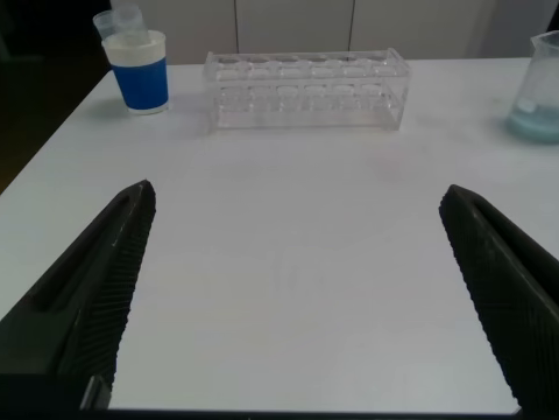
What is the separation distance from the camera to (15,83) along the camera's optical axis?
2.50 metres

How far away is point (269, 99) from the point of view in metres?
0.45

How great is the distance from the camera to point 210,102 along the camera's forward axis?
1.464ft

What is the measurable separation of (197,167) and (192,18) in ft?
3.19

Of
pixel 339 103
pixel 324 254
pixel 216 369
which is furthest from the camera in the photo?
pixel 339 103

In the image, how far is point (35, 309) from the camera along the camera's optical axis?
0.237 ft

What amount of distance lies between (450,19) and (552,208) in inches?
37.41

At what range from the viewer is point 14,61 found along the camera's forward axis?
2793mm

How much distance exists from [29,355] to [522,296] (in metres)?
0.10

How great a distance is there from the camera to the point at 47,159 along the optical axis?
416mm

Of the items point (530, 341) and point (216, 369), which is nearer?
point (530, 341)

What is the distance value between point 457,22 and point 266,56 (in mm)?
883

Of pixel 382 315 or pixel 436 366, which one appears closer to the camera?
pixel 436 366

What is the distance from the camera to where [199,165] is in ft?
1.34

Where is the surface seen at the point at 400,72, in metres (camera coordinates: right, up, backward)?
(0.137, 0.156, -0.434)

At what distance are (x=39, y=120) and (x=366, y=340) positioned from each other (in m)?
2.42

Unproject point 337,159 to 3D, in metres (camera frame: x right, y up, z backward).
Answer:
(0.063, 0.056, -0.419)

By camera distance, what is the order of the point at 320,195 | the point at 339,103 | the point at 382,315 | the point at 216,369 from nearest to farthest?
the point at 216,369
the point at 382,315
the point at 320,195
the point at 339,103

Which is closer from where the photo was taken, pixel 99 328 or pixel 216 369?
pixel 99 328

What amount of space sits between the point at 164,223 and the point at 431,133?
0.33m

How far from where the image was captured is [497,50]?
125.1cm

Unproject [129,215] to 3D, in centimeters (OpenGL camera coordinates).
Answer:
(-4.0, -0.1, -9.8)

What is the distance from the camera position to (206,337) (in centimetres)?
25.0
